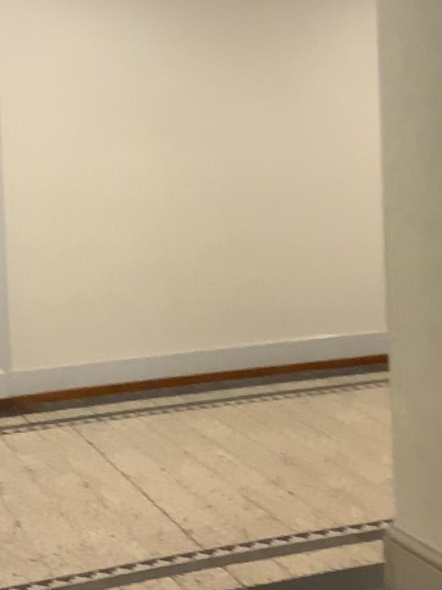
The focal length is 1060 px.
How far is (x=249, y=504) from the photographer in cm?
468

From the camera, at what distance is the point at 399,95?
354 cm

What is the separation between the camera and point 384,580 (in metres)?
3.99

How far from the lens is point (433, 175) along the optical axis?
337 centimetres

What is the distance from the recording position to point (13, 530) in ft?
14.5

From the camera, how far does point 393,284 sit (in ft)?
12.1
